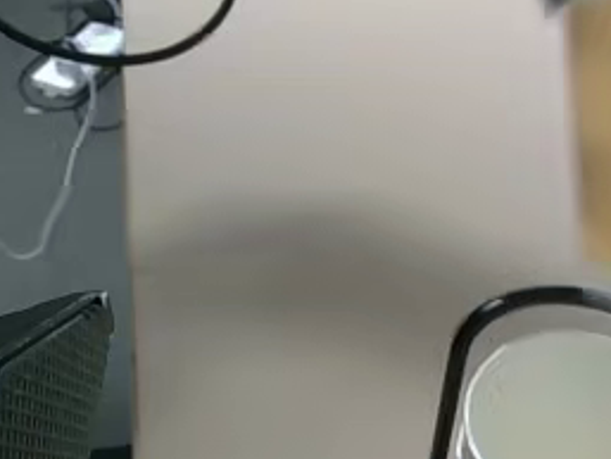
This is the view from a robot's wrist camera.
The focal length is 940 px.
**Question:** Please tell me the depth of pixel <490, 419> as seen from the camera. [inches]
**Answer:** 11.0 in

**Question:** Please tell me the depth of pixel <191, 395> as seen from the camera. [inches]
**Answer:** 15.7 in

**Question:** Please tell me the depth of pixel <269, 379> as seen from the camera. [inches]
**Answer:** 16.0 in

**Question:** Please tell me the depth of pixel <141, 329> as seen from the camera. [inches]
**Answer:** 16.7 in

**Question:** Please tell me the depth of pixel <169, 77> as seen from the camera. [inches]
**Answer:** 21.9 in

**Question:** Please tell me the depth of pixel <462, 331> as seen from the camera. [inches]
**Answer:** 11.3 in

